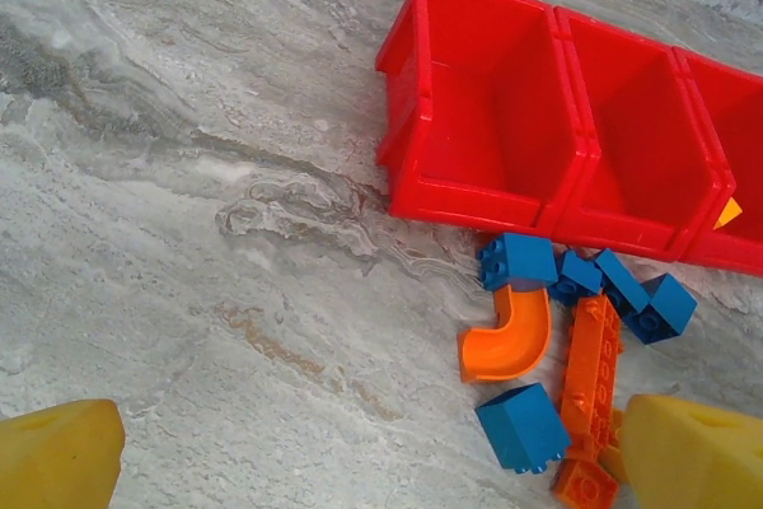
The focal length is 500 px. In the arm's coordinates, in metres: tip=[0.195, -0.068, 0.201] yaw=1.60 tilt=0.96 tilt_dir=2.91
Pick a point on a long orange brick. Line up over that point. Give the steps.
Long orange brick: at (593, 365)
Spot straight below the gripper: (242, 464)
Error right in the picture ≈ 0.210 m
Error up in the picture ≈ 0.059 m
Picture right, in the arm's axes = (cos(yaw), sin(yaw)) = (cos(1.60), sin(1.60)) = (-0.029, 1.000)
Picture up, in the arm's axes = (-sin(yaw), cos(yaw)) = (-1.000, -0.029)
Move = error right × picture right + error up × picture up = 0.210 × (-0.029, 1.000) + 0.059 × (-1.000, -0.029) = (-0.065, 0.208) m
Goal = tip + move = (0.195, -0.068) + (-0.065, 0.208) = (0.130, 0.140) m
Length of the move = √((-0.065)² + 0.208²) = 0.218 m
Lined up already (within 0.02 m)? 0.218 ≥ 0.02, so no
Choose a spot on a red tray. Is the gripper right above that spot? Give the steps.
Red tray: at (483, 195)
Spot straight below the gripper: (242, 464)
Error right in the picture ≈ 0.130 m
Error up in the picture ≈ 0.158 m
Picture right, in the arm's axes = (cos(yaw), sin(yaw)) = (cos(1.60), sin(1.60)) = (-0.029, 1.000)
Picture up, in the arm's axes = (-sin(yaw), cos(yaw)) = (-1.000, -0.029)
Move = error right × picture right + error up × picture up = 0.130 × (-0.029, 1.000) + 0.158 × (-1.000, -0.029) = (-0.162, 0.125) m
Goal = tip + move = (0.195, -0.068) + (-0.162, 0.125) = (0.033, 0.057) m
Length of the move = √((-0.162)² + 0.125²) = 0.205 m
Lined up (within 0.02 m)? 0.205 ≥ 0.02, so no
